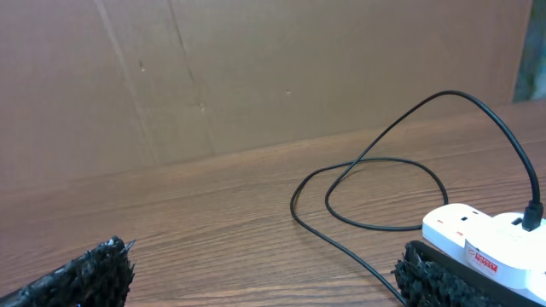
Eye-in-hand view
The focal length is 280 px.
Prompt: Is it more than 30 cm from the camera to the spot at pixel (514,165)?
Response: Yes.

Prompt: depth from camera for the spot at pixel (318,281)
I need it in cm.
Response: 29.4 cm.

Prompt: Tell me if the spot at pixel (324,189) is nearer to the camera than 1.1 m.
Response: Yes.

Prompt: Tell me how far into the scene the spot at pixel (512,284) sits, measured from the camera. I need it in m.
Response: 0.225 m.

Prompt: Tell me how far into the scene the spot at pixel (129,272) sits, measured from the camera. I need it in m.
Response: 0.093 m.

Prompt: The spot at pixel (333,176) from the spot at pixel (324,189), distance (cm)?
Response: 3.7 cm.

